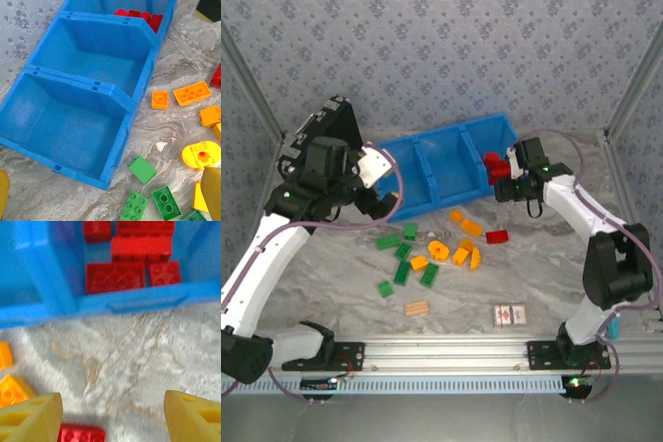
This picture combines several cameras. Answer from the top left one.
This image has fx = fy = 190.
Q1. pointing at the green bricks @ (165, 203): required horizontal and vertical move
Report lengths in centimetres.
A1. 10.4 cm right, 21.2 cm down

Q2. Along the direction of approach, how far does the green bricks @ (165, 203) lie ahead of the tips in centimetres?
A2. approximately 15.2 cm

